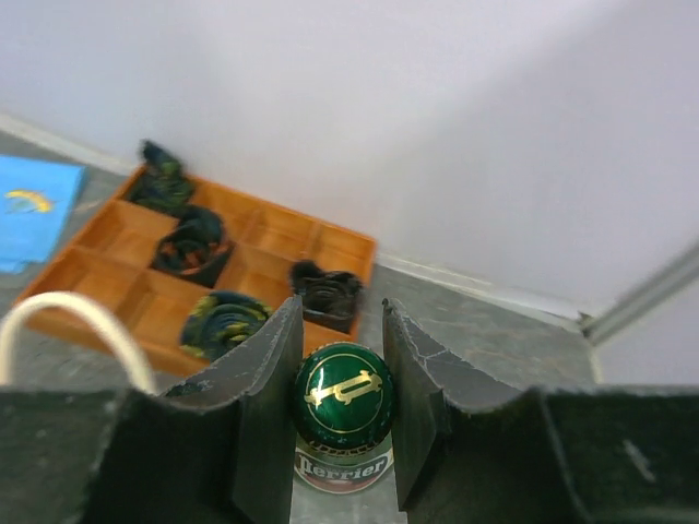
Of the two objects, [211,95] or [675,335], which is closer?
[211,95]

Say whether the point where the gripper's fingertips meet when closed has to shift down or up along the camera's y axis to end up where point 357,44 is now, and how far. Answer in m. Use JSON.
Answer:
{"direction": "up", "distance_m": 0.250}

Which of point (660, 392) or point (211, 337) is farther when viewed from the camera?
point (211, 337)

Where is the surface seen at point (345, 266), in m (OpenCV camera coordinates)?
(-0.005, 0.005, 0.624)

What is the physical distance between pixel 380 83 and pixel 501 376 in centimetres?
41.4

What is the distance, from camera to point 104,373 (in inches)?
17.46

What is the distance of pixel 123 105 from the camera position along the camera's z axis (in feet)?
1.84

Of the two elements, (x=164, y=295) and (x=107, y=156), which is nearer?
(x=164, y=295)

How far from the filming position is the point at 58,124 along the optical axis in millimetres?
605

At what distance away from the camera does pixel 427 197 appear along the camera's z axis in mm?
578

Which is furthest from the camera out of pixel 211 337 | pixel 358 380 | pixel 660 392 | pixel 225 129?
pixel 225 129

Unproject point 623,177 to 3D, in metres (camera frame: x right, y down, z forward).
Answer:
(0.328, -0.103, 0.506)

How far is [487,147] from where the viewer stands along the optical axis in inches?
20.11

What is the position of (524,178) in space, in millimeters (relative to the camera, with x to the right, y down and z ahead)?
(220, -106, 532)

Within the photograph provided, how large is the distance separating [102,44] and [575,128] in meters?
0.56

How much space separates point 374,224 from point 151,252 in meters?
0.30

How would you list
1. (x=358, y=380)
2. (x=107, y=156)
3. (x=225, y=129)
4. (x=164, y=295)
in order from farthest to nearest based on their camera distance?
(x=107, y=156)
(x=225, y=129)
(x=164, y=295)
(x=358, y=380)

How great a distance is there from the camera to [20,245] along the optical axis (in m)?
0.50

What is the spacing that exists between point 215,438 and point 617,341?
2.495ft

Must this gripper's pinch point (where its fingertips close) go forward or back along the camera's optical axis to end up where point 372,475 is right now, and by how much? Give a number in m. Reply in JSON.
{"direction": "back", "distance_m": 0.022}

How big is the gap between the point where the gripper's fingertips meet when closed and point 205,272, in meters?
0.37

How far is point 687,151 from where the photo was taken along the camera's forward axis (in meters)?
0.47

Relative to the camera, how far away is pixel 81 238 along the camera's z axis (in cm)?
48.6

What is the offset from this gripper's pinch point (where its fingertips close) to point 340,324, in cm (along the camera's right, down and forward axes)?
(-0.9, 5.4, 34.4)

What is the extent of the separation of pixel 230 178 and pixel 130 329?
0.827 feet

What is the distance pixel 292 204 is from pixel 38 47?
0.37m

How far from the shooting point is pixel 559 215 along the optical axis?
1.844 feet
